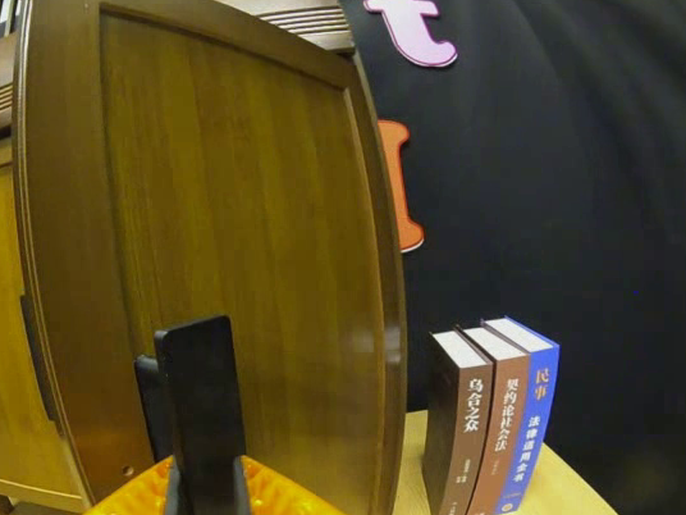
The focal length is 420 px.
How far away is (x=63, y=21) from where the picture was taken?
127 millimetres

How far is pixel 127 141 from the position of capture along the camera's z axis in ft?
0.536

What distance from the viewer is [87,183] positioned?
0.467 feet

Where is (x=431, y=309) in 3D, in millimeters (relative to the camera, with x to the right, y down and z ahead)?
(208, 128, 919)

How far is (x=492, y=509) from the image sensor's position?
1.496ft

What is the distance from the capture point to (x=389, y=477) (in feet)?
1.293

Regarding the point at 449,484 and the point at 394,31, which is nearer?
the point at 449,484

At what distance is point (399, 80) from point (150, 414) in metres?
0.966

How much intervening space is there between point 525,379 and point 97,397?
1.427ft

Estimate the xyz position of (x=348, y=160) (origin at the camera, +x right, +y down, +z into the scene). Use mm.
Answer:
(8, -91, 339)

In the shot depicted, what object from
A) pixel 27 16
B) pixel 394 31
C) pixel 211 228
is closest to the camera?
pixel 27 16

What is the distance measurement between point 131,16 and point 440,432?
1.978 feet

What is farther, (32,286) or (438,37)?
(438,37)

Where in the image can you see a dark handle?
[33, 350]

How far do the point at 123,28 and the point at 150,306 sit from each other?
0.165 meters

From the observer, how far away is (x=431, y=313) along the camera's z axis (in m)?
0.920

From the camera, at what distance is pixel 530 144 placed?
0.922m

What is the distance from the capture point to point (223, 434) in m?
0.136
